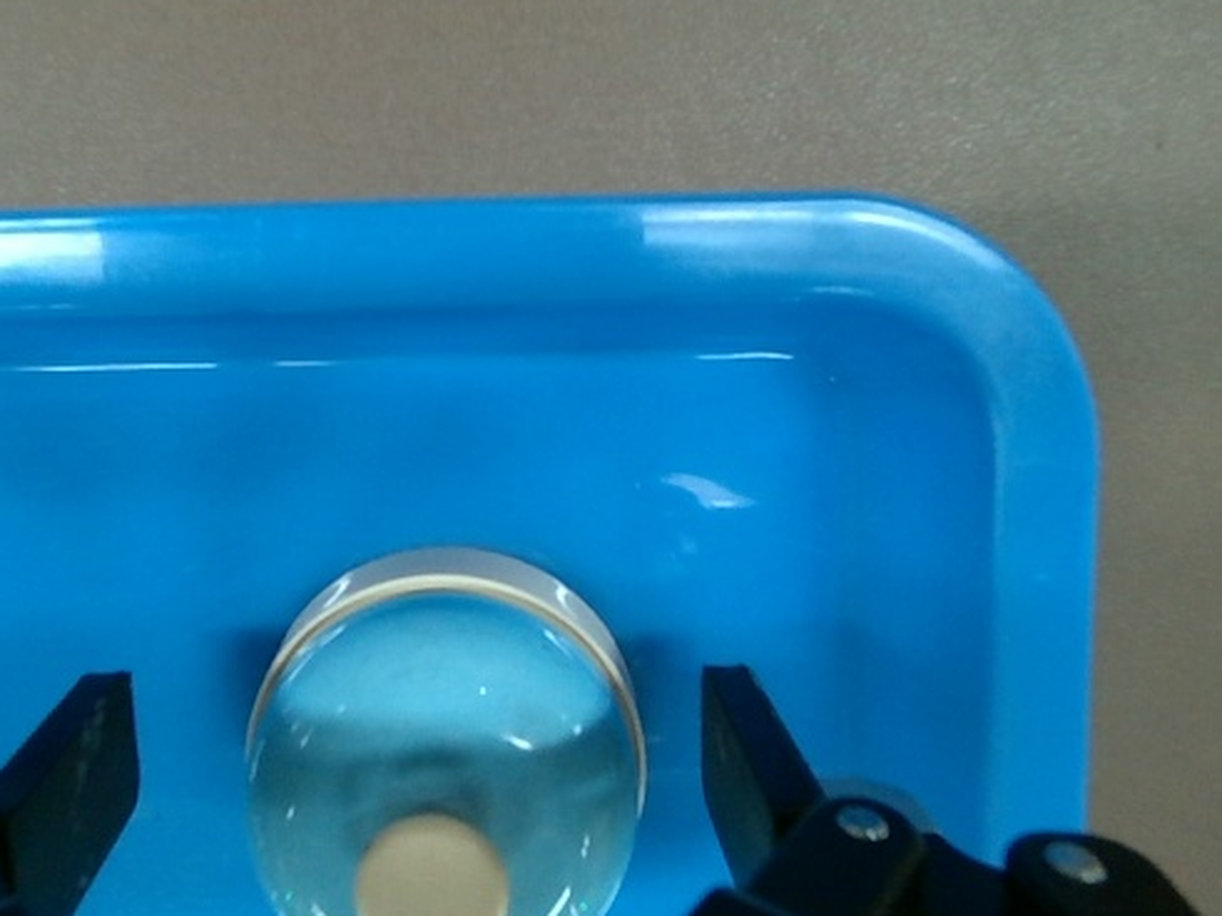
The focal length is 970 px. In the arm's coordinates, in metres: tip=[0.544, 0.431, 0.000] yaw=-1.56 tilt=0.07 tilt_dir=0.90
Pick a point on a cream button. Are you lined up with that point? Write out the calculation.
Cream button: pixel (429, 877)
Spot straight below the gripper: (417, 685)
Offset right in the picture ≈ 0.006 m
Offset up in the picture ≈ -0.008 m
Picture right, in the arm's axes = (cos(yaw), sin(yaw)) = (cos(-1.56), sin(-1.56)) = (0.011, -1.000)
Picture up, in the arm's axes = (-sin(yaw), cos(yaw)) = (1.000, 0.011)
Move = offset right × picture right + offset up × picture up = 0.006 × (0.011, -1.000) + (-0.008) × (1.000, 0.011) = (-0.008, -0.006) m
Target = tip + move = (0.544, 0.431) + (-0.008, -0.006) = (0.536, 0.425) m
Distance to move = √((-0.008)² + (-0.006)²) = 0.010 m
Lined up (within 0.02 m)? 0.010 < 0.02, so yes
